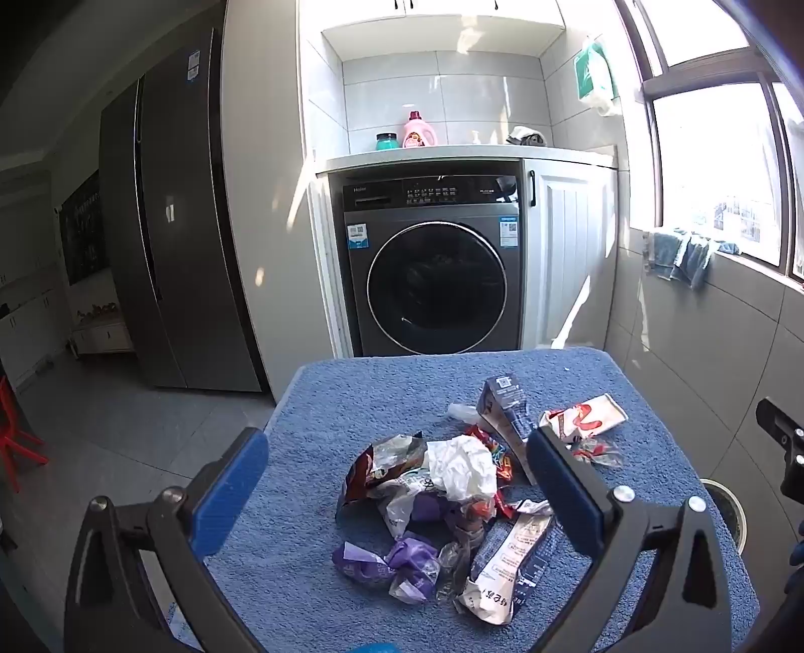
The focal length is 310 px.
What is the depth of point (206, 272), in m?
1.066
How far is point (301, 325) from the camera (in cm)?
107.3
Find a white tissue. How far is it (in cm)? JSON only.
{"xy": [462, 465], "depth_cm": 23.9}
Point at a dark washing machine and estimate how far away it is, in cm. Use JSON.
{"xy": [433, 245], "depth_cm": 96.7}
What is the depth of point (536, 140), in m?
1.141
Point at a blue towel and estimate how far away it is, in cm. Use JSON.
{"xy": [275, 570], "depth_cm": 21.4}
